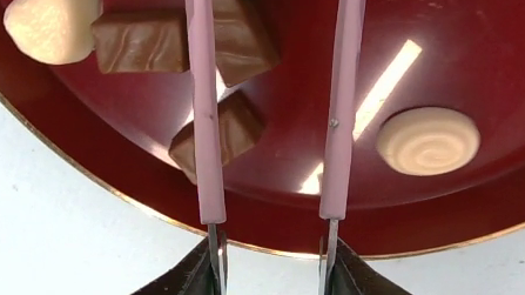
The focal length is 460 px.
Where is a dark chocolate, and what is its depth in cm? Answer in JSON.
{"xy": [134, 42], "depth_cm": 16.1}
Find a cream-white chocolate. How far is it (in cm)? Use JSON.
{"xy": [429, 140], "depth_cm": 17.6}
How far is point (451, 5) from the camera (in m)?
0.165
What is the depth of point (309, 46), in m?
0.174
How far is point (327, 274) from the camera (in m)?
0.132
